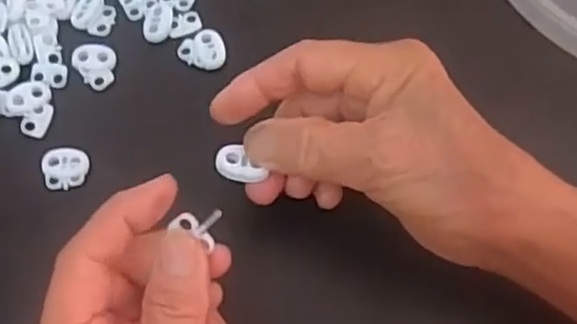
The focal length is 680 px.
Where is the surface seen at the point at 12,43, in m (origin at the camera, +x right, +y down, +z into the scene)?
(-0.144, -0.062, 0.346)

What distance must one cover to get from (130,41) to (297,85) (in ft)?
0.399

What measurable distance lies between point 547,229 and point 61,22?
259 mm

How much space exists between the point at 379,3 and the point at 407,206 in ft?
0.544

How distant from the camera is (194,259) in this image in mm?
250

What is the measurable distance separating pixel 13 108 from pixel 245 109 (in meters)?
0.128

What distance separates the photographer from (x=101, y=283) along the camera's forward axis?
0.234 meters

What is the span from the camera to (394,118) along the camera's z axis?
26.0cm

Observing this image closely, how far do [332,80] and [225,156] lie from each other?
0.177 ft

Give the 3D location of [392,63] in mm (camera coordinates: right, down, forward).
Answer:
(40, -38, 262)

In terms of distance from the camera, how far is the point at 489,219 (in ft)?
0.809

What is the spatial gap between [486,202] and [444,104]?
0.128 feet

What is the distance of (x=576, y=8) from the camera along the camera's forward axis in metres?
0.376

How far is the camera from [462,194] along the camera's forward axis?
246 millimetres

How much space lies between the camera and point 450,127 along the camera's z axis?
25.1cm

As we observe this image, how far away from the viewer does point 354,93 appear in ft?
0.889

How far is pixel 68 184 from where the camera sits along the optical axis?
32.4 cm

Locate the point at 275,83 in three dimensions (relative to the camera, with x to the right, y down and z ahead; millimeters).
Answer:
(-6, -33, 279)
